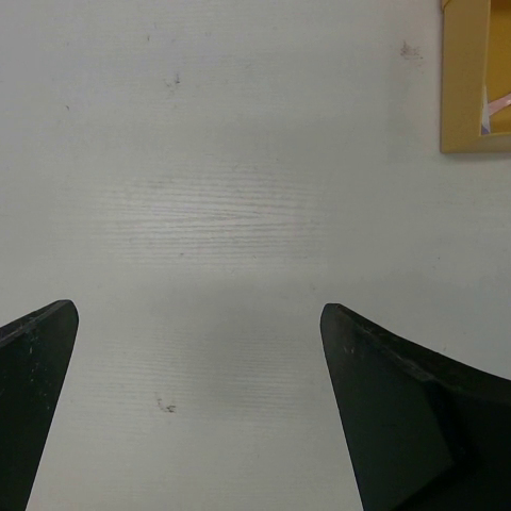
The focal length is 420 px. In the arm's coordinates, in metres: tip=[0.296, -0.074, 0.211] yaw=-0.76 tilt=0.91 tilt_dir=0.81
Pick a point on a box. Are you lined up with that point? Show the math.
Box: pixel (500, 43)
Where the gripper would land, going straight down: (209, 288)
Offset right in the picture: about 0.236 m
Offset up in the picture: about 0.200 m
Picture right, in the arm's axes = (cos(yaw), sin(yaw)) = (cos(-0.76), sin(-0.76)) = (0.725, -0.689)
Picture up, in the arm's axes = (-sin(yaw), cos(yaw)) = (0.689, 0.725)
Move = offset right * picture right + offset up * picture up = 0.236 * (0.725, -0.689) + 0.200 * (0.689, 0.725) = (0.309, -0.018) m
New position = tip + move = (0.296, -0.074) + (0.309, -0.018) = (0.605, -0.092) m
Length of the move = sqrt(0.309^2 + (-0.018)^2) = 0.310 m
Lined up (within 0.02 m)? 0.310 >= 0.02, so no
